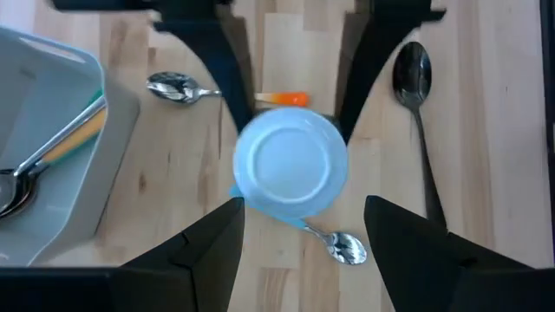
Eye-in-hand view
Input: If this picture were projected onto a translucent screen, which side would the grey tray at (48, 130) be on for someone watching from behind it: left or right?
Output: right
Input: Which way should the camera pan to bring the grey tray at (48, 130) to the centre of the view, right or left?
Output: left
